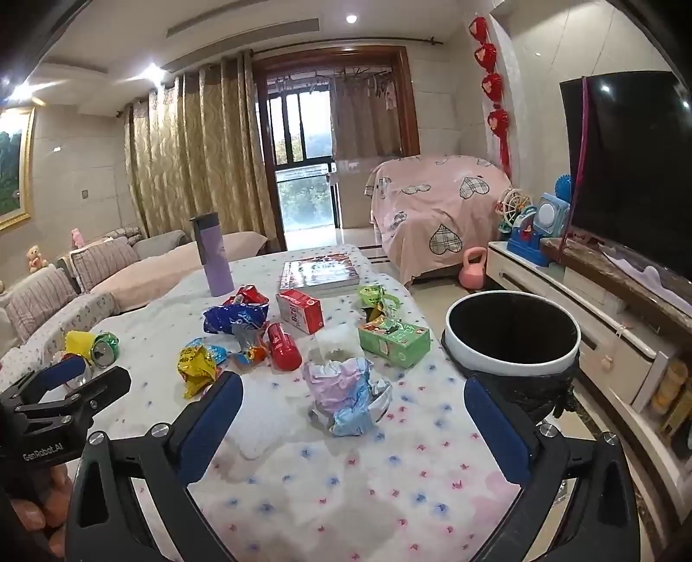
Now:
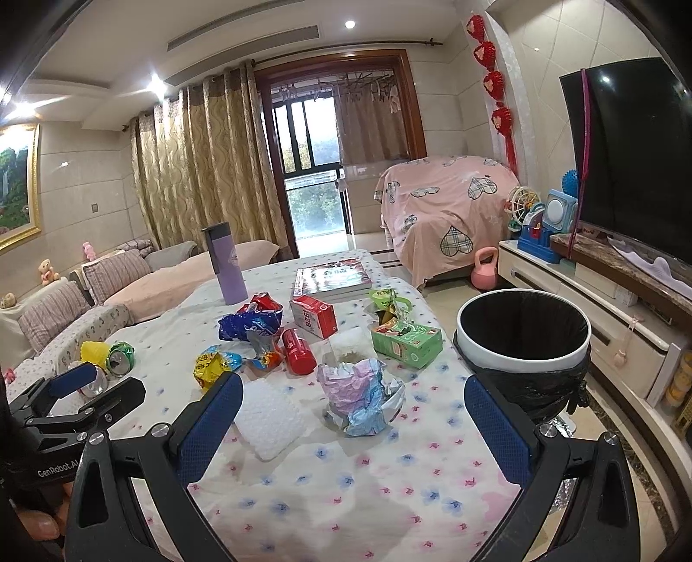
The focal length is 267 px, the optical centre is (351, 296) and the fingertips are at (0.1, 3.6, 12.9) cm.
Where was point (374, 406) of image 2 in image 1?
[361, 406]
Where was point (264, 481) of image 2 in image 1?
[249, 480]
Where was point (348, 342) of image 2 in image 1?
[335, 338]
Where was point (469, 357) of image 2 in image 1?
[458, 358]
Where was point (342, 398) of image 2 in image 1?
[328, 397]
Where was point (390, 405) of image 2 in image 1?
[377, 405]
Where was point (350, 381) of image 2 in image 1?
[337, 380]
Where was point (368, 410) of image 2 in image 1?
[355, 409]
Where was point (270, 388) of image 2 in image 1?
[255, 385]
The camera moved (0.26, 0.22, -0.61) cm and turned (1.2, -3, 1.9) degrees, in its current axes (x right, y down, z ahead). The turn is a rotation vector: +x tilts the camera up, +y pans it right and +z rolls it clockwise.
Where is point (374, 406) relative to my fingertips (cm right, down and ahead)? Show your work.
Match in image 1: (361, 406)
Lens distortion: small
With the camera's turn undone = (361, 406) rotated by (-1.2, 3, -1.9) degrees = (379, 412)
Shift in y = 412 - 406 = 6 px, too small to triangulate
Depth ≈ 21.4 cm
Right of the camera ≈ 1.9 cm
Down from the camera ≈ 9.4 cm
From the fingertips = (right, down, depth) - fingertips = (1.9, 9.4, 21.4) - (0.1, 3.6, 12.9) = (1.8, 5.8, 8.5) cm
Would the fingertips close on that exact spot? no
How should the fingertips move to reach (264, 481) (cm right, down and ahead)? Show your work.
Match in image 1: (249, 480)
Lens distortion: too large to triangulate
Depth ≈ 18.6 cm
Right of the camera ≈ -7.7 cm
Down from the camera ≈ 16.5 cm
From the fingertips = (right, down, depth) - fingertips = (-7.7, 16.5, 18.6) - (0.1, 3.6, 12.9) = (-7.8, 12.9, 5.7) cm
Would the fingertips close on that exact spot? no
